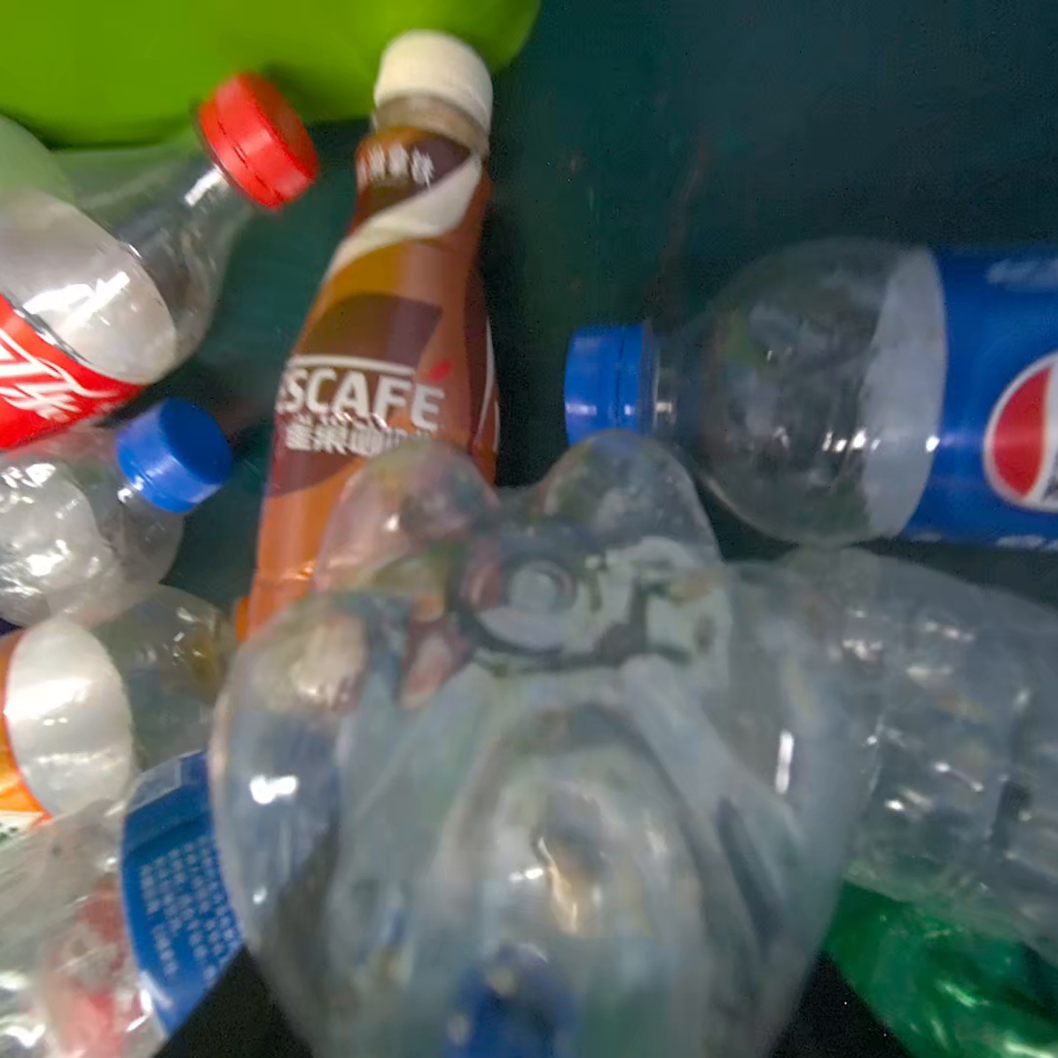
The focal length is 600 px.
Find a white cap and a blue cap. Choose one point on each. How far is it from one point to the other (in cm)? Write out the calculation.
White cap: at (432, 64), depth ≈ 15.5 cm
Blue cap: at (172, 445), depth ≈ 17.7 cm
Difference across the image ≈ 12.1 cm
Depth difference = 17.7 - 15.5 = 2.2 cm
Straight-line distance = sqrt(difference across the image^2 + depth difference^2) = sqrt(12.1^2 + 2.2^2) = 12.3 cm
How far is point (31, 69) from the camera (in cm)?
18.0
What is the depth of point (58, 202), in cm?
16.5
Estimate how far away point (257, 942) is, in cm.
6.3
